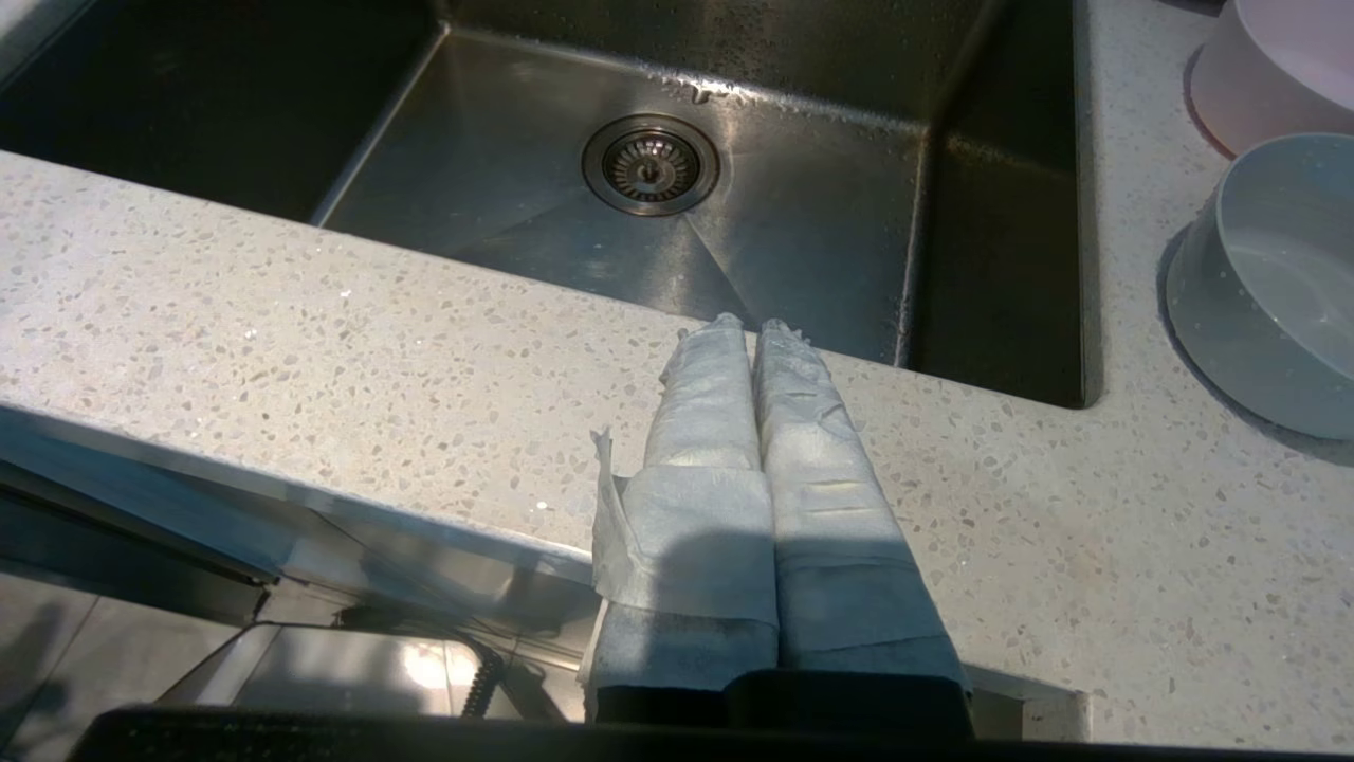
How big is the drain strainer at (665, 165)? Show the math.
Physical span ≈ 11.6 cm
Edges: (583, 165), (717, 165)
Span in the image = 717 - 583 = 134 px
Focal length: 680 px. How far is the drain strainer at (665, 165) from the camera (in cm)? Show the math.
Distance from the camera = focal length * physical span / span in the image = 680 * 11.6 / 134 = 58.9 cm
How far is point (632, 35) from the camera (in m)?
0.61
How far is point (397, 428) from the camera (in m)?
0.24
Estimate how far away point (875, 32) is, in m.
0.56
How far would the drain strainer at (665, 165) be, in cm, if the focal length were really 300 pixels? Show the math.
Distance from the camera = focal length * physical span / span in the image = 300 * 11.6 / 134 = 26.0 cm
